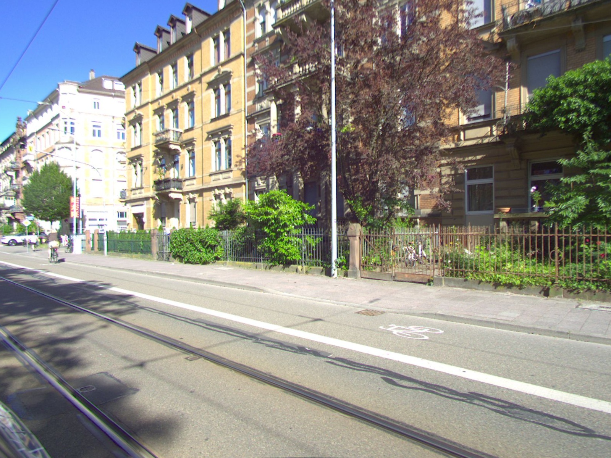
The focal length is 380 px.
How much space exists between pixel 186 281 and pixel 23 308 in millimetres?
4638

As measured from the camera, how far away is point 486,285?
339 inches

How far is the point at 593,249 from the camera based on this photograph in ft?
27.7

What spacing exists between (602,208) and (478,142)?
600cm

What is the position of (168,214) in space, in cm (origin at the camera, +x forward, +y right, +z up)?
(3090, -1110, 114)

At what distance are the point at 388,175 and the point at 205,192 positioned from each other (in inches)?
703

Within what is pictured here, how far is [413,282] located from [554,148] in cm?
751

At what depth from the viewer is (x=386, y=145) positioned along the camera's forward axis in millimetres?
10581

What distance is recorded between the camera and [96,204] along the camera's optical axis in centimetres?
5024

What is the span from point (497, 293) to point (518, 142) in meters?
7.53

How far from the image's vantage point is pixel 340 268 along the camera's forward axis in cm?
1138

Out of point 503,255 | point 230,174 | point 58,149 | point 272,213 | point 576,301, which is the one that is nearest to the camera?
point 576,301

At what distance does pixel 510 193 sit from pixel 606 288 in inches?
284

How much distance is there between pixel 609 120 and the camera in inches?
420

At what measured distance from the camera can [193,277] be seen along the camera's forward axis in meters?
12.3

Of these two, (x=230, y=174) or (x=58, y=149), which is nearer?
(x=230, y=174)

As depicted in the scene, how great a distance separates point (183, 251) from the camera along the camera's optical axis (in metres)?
17.2

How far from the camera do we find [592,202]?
934 centimetres

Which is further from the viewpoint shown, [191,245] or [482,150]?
[191,245]

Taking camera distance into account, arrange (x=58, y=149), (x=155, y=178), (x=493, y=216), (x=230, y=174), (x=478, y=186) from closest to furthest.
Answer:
(x=493, y=216), (x=478, y=186), (x=230, y=174), (x=155, y=178), (x=58, y=149)

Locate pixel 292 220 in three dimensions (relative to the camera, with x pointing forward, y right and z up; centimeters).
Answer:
(1317, -45, 30)

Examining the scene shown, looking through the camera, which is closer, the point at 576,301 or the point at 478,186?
the point at 576,301

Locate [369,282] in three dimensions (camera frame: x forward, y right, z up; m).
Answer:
(10.04, 1.69, -1.38)
